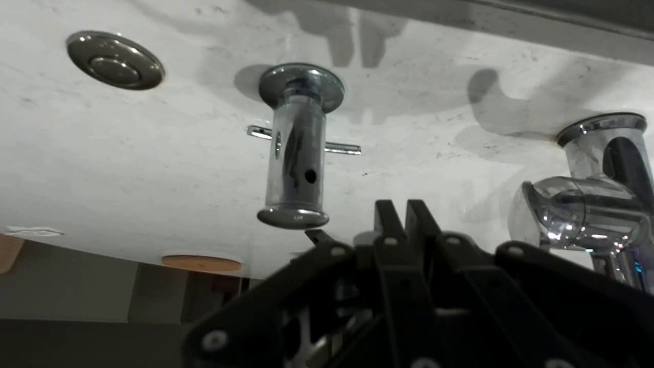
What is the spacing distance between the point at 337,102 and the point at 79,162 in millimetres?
263

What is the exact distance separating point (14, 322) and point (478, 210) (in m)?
4.82

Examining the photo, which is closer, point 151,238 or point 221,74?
point 221,74

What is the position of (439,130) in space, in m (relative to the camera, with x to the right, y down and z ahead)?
(0.077, -0.039, 0.263)

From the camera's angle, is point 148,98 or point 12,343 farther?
point 12,343

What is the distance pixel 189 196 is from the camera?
429 mm

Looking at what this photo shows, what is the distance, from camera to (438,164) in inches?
12.54

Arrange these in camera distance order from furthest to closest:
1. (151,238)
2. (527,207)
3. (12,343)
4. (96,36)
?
(12,343) > (151,238) > (527,207) > (96,36)

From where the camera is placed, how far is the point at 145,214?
20.11 inches

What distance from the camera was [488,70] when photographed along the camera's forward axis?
20.0 centimetres

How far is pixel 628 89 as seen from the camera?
0.695ft

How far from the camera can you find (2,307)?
11.878 feet

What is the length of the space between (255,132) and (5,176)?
30.8 centimetres

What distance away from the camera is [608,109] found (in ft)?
0.76

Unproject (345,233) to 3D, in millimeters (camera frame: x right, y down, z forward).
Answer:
(25, 75, 584)

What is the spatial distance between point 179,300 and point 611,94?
17.100ft

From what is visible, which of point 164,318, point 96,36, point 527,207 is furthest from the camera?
point 164,318

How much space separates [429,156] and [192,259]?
702 millimetres

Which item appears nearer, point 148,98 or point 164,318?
point 148,98

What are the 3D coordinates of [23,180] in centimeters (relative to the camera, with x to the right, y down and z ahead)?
(-32.3, -0.5, 39.7)

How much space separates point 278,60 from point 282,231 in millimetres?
410

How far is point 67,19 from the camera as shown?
175 mm

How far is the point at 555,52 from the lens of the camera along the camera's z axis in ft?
0.61
